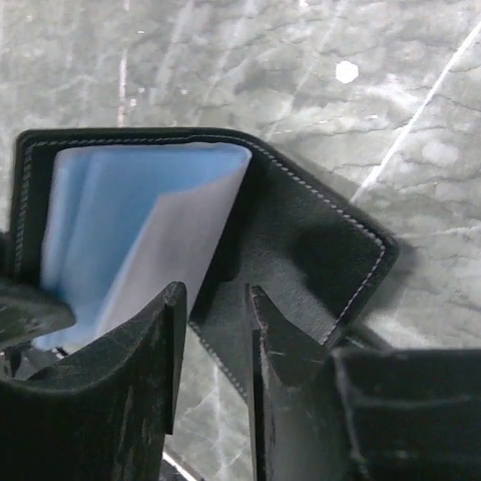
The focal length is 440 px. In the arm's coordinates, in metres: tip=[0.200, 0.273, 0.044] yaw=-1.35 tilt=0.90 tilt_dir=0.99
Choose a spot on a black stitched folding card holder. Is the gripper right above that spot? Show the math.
Black stitched folding card holder: pixel (150, 207)
Spot straight below the gripper: (274, 267)
Offset right in the picture ≈ -0.026 m
Offset up in the picture ≈ 0.027 m
Picture right, in the arm's axes = (cos(yaw), sin(yaw)) = (cos(-1.35), sin(-1.35)) = (0.219, -0.976)
Picture up, in the arm's axes = (-sin(yaw), cos(yaw)) = (0.976, 0.219)
Move = offset right × picture right + offset up × picture up = -0.026 × (0.219, -0.976) + 0.027 × (0.976, 0.219) = (0.021, 0.031) m
New position = tip + move = (0.200, 0.273) + (0.021, 0.031) = (0.221, 0.304) m
Length of the move = √(0.021² + 0.031²) = 0.037 m
Lined up (within 0.02 m)? 0.037 ≥ 0.02, so no
